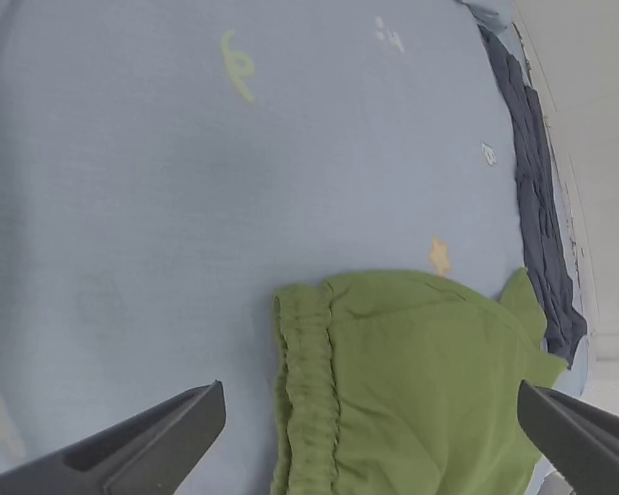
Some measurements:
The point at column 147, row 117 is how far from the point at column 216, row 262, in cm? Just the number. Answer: 8.2
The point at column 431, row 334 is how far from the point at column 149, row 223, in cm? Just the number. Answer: 17.2
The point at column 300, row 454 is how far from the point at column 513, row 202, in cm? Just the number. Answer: 47.8
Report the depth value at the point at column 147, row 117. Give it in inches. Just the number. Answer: 6.0
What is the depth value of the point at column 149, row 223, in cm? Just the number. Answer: 14.7
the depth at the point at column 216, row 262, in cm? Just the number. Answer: 16.3
